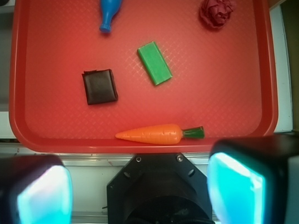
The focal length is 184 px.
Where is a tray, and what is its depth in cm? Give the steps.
Pixel: (55, 41)
Endpoints: (11, 56), (273, 56)
Size in the image = 273 - 11 = 262 px
True size ~ 39.9 cm
Depth = focal length * true size / size in the image = 184 * 39.9 / 262 = 28.0 cm
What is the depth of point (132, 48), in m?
0.280
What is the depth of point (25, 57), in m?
0.275
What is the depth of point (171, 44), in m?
0.284
